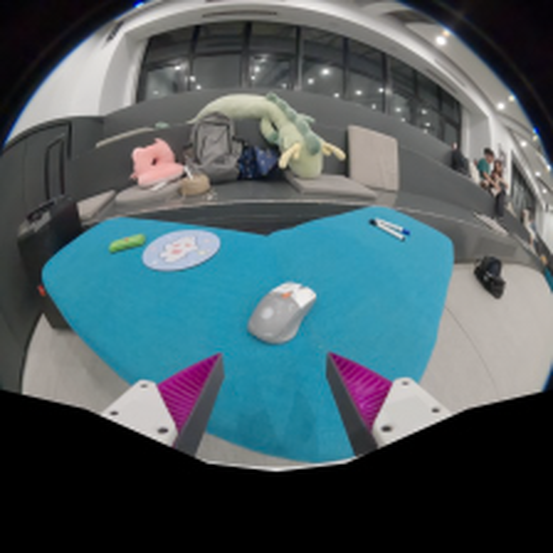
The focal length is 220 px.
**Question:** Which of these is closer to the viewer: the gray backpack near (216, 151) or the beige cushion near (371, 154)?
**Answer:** The gray backpack

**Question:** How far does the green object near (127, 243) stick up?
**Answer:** Around 2.3 cm

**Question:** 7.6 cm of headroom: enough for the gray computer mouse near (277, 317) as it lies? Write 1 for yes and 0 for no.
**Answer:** 1

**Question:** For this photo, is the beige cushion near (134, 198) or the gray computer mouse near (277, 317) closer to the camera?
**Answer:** The gray computer mouse

